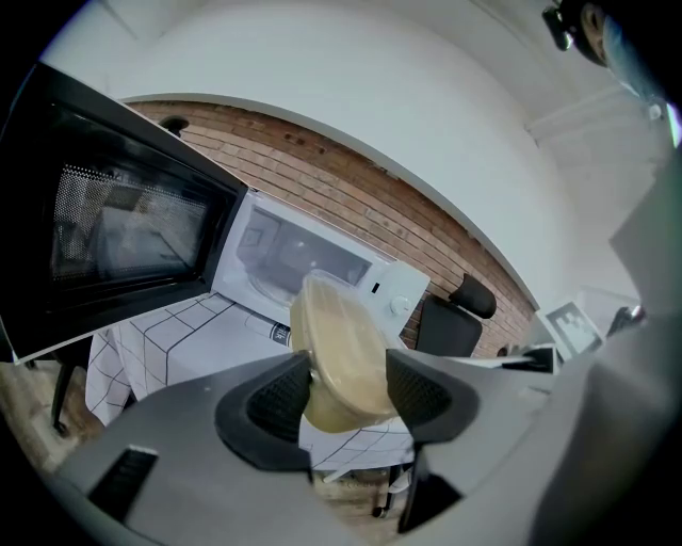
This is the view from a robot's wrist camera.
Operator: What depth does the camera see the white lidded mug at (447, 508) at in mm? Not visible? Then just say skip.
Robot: skip
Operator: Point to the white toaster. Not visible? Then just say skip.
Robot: skip
